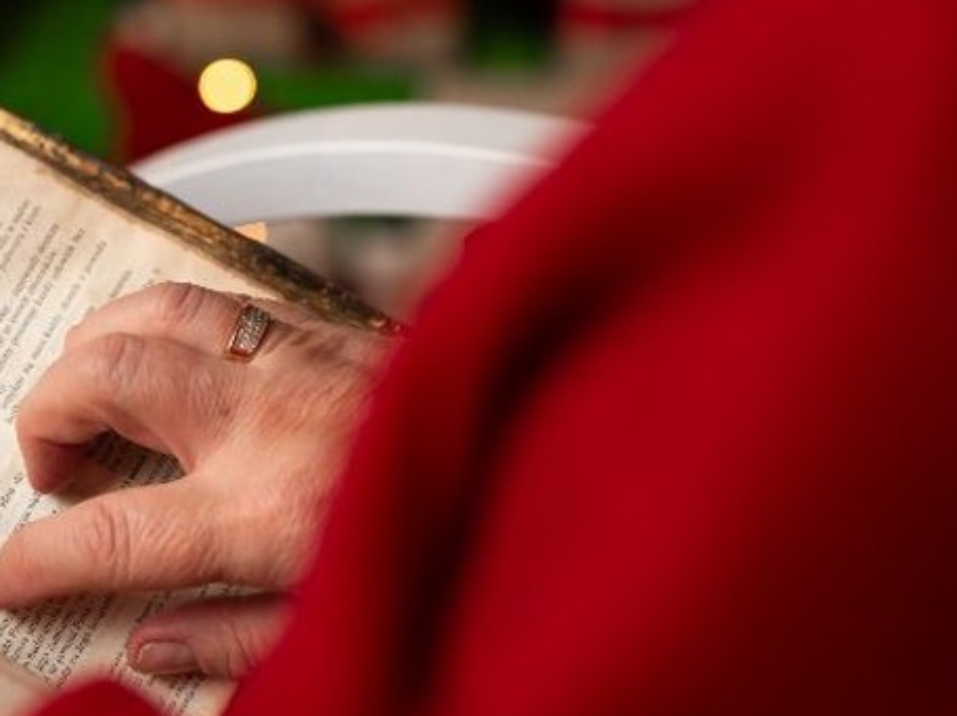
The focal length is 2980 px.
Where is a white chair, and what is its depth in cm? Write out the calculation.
Position in the image: (363, 162)
Opposite edges: (139, 174), (583, 126)
Size in the image = sqrt((583 - 139)**2 + (174 - 126)**2) = 447 px
True size ~ 12.1 cm
Distance = focal length * true size / size in the image = 2980 * 12.1 / 447 = 80.7 cm
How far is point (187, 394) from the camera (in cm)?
63.2
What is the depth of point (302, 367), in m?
0.65
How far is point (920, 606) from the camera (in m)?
0.44
